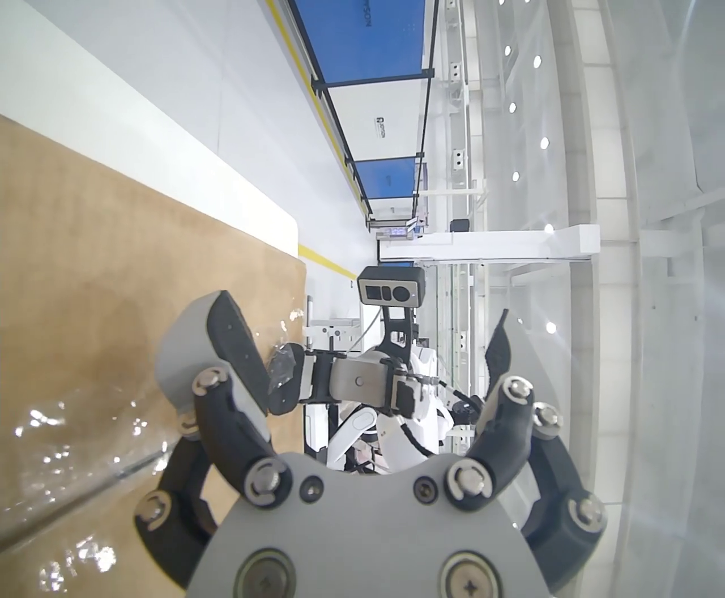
Input: how far away is the spot at pixel x=286, y=54 from the camera in this shot
Measure in m. Number only.
Output: 1.98
Input: how far away is the spot at pixel x=327, y=289 from the camera in this shot
Measure in m. Number only.
Output: 3.26
Input: how far away is the spot at pixel x=132, y=54 from the camera in this shot
Measure in m. Number only.
Output: 0.86
Input: how far away is the spot at pixel x=512, y=286 from the camera in this shot
Measure in m. Number only.
Output: 6.08
Input: how far away is the spot at pixel x=329, y=167 from the camera in this shot
Measure in m. Number only.
Output: 3.19
Input: how far away is the spot at pixel x=338, y=122 from the camera in this shot
Measure in m. Number only.
Output: 3.09
Input: Can you tell how far the spot at pixel x=448, y=56 is from the camera (m)? Number only.
Output: 4.91
